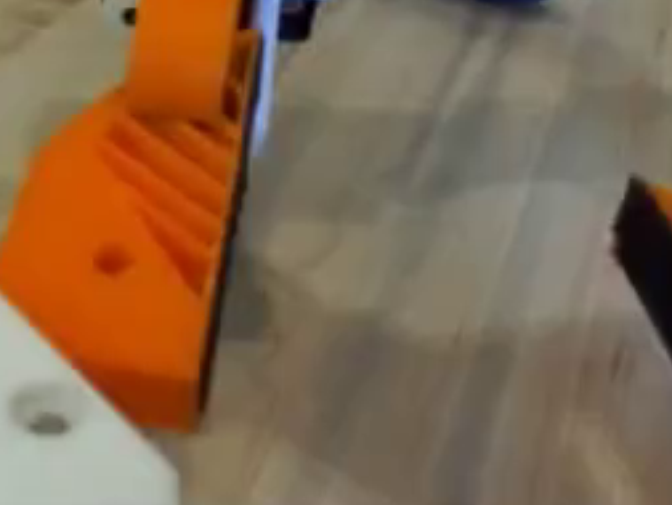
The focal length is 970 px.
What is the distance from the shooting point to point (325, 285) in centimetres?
42.1

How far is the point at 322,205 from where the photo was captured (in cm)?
46.3

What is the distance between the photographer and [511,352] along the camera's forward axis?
415 millimetres

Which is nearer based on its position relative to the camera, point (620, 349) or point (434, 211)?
point (620, 349)

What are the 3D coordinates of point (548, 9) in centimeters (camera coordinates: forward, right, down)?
(67.6, 14.1, -16.5)

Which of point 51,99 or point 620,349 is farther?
point 51,99

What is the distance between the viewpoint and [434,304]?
0.427 meters

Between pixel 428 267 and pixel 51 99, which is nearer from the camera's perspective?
pixel 428 267

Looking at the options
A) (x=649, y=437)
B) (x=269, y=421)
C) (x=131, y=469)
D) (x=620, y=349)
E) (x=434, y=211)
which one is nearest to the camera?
(x=131, y=469)

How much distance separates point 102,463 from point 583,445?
31.3cm

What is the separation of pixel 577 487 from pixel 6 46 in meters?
0.362

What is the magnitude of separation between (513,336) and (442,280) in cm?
3.9

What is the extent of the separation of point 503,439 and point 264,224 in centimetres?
13.9

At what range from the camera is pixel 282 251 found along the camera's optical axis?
0.432 meters

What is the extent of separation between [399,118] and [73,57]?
18.4cm

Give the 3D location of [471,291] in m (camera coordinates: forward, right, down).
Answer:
(0.438, 0.057, 0.016)

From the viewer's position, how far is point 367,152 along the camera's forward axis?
1.651ft

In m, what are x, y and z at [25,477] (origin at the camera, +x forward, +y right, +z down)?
(0.095, -0.031, 0.023)

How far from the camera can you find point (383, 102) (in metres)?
0.545

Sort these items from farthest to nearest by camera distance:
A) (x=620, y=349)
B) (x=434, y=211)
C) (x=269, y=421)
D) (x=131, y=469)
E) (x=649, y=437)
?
(x=434, y=211) → (x=620, y=349) → (x=649, y=437) → (x=269, y=421) → (x=131, y=469)

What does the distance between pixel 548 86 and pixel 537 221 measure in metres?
0.137

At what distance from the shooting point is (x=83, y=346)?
0.127m

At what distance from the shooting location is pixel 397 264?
44.2 cm
